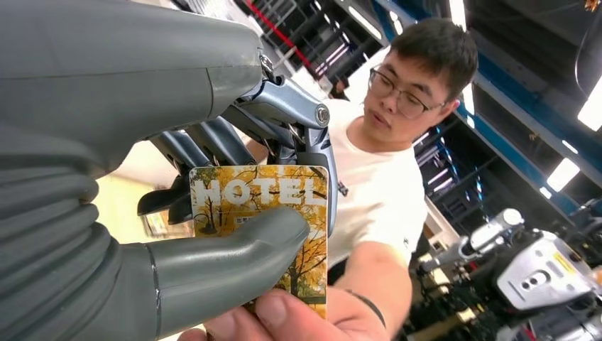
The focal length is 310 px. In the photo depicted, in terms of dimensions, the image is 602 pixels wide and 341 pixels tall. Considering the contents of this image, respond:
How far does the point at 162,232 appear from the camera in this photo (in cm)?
49.3
